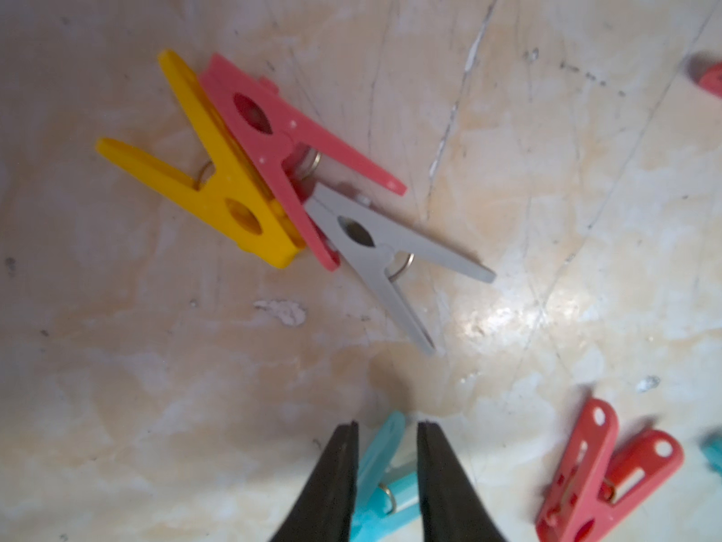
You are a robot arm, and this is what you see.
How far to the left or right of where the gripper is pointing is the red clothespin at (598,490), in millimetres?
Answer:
74mm to the right.
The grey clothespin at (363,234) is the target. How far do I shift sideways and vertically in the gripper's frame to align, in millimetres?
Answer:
6mm to the left, 57mm up.
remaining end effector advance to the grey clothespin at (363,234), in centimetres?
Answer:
Roughly 1.9cm.
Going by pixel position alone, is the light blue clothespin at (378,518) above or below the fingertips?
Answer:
Below.
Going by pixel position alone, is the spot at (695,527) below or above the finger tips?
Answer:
Below.
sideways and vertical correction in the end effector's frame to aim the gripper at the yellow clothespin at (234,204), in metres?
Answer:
0.040m to the left, 0.065m up.
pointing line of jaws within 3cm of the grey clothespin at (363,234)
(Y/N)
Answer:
N.
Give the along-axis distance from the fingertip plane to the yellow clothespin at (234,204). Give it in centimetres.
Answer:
Roughly 1.8cm.
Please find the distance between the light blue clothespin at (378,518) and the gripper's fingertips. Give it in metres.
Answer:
Roughly 0.028m.
